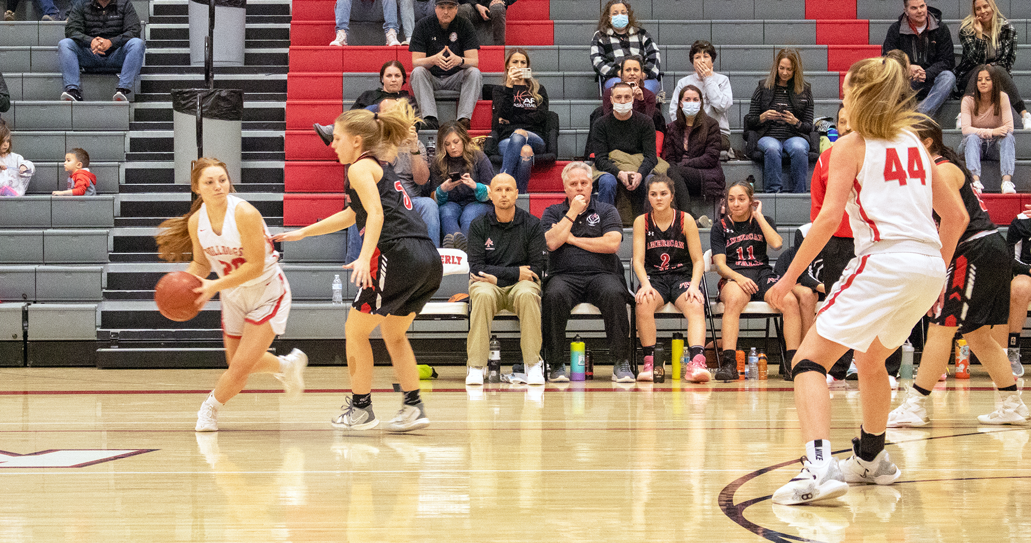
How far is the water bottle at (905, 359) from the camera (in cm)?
1243.0
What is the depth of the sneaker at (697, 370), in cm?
1218.7
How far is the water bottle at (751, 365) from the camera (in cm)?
1264.8
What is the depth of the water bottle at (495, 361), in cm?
1268.0
